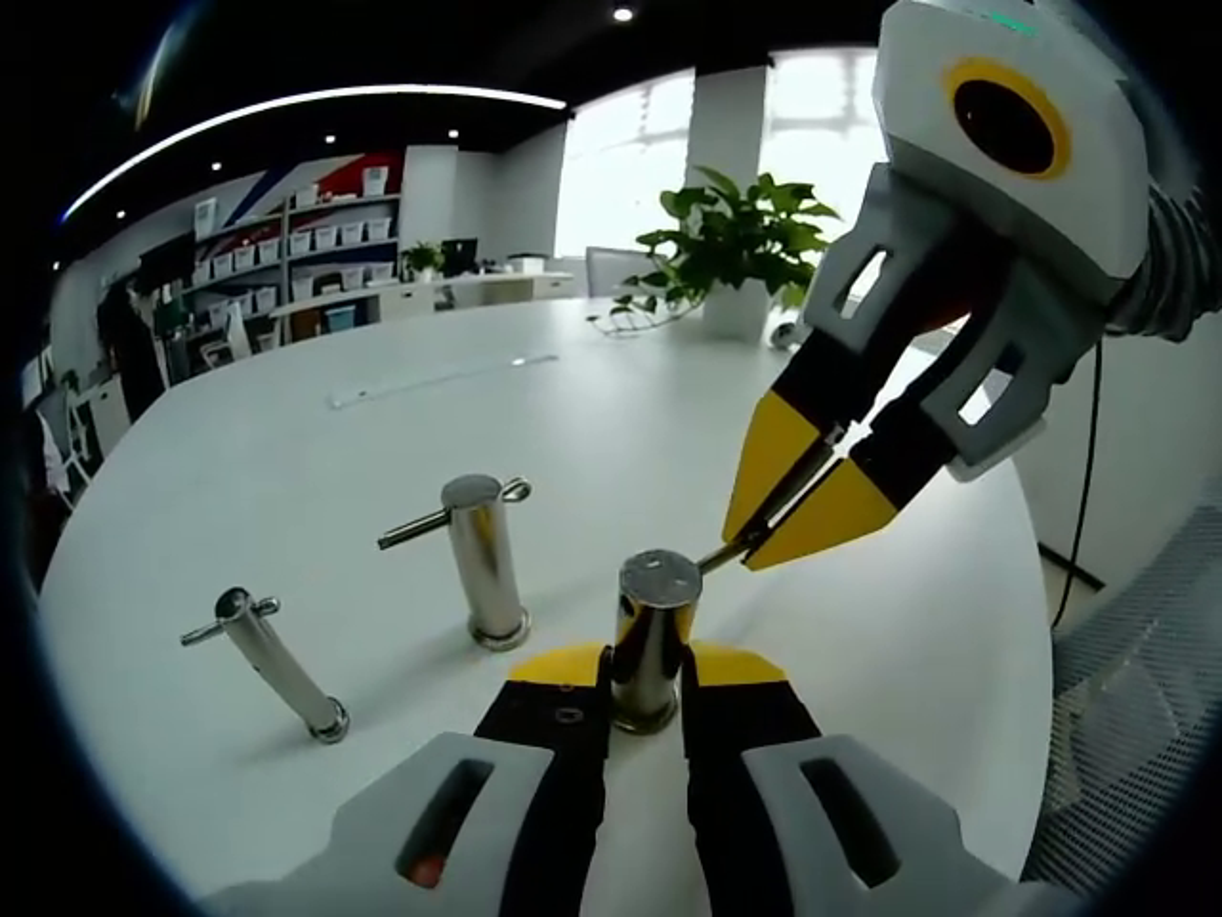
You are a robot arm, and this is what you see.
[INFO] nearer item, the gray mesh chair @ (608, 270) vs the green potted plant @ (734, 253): green potted plant
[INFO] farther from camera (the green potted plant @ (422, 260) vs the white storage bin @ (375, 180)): white storage bin
